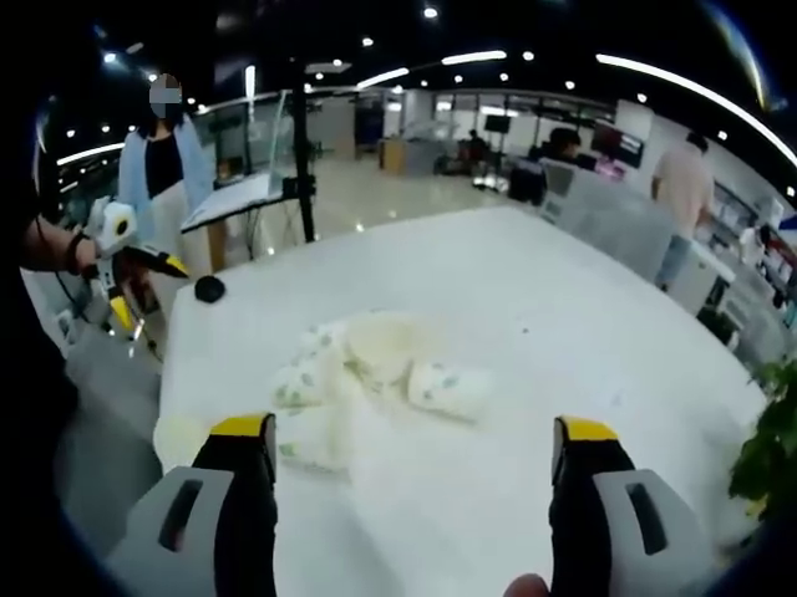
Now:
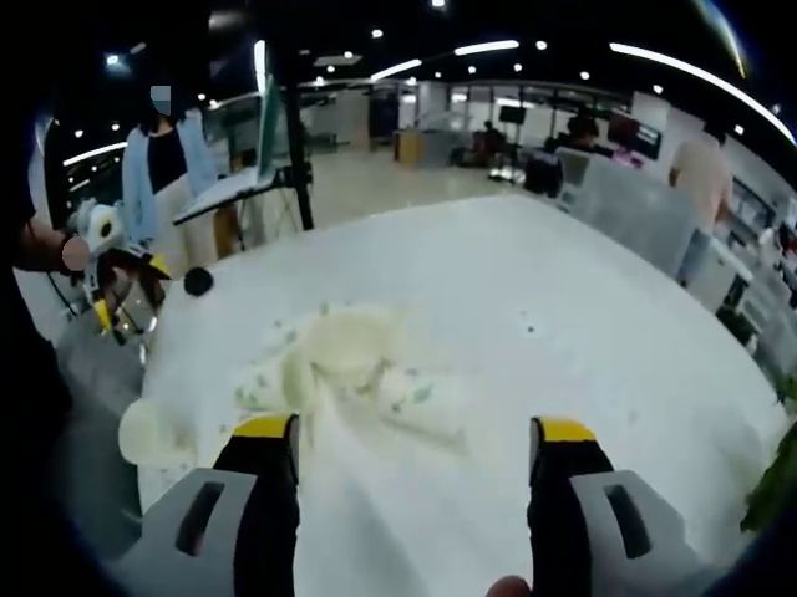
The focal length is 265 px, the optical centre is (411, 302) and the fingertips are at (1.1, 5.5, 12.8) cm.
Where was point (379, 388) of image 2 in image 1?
[409, 380]
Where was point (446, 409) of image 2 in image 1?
[470, 395]
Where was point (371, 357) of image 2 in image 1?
[403, 354]
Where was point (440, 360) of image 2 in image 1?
[452, 358]
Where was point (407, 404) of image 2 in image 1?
[438, 391]
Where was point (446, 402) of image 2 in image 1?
[473, 390]
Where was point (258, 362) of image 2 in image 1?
[298, 363]
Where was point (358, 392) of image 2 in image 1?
[390, 385]
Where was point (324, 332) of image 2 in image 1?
[362, 334]
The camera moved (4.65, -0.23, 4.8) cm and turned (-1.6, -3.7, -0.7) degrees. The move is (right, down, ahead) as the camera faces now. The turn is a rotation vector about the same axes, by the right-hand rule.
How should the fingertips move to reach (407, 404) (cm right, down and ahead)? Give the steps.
In image 1: (438, 391)
Lens distortion: small
Corrected for the turn = (438, 391) rotated by (1.6, 3.7, 0.7) degrees = (454, 384)
Shift in x = 454 − 407 = 47 px
Pixels from centre = 454 − 411 = 43 px
Depth = (focal length × move right − pixels from centre × move ahead) / shift = (265 × 4.65 − 43 × 4.8) / 47 = (1232.25 − 206.4) / 47 = 1025.85 / 47 = 21.8 cm
Right of the camera ≈ -0.4 cm
Down from the camera ≈ 8.9 cm
Offset = (right, down, depth) − fingertips = (-0.4, 8.9, 21.8) − (1.1, 5.5, 12.8) = (-1.5, 3.4, 9.0) cm
Between the fingers? no
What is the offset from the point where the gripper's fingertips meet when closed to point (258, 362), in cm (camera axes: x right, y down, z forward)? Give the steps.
In image 1: (298, 363)
Lens distortion: too large to triangulate
Depth ≈ 22.7 cm
Right of the camera ≈ -15.3 cm
Down from the camera ≈ 6.0 cm
Offset = (right, down, depth) − fingertips = (-15.3, 6.0, 22.7) − (1.1, 5.5, 12.8) = (-16.4, 0.5, 9.9) cm
Between the fingers? no
